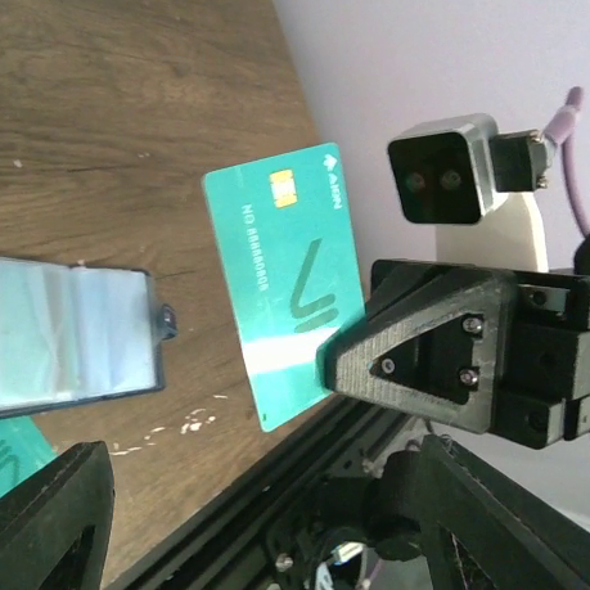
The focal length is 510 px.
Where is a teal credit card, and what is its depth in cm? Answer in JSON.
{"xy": [278, 210], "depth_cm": 15.9}
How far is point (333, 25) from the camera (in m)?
0.73
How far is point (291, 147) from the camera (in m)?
0.67
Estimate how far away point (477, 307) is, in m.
0.19
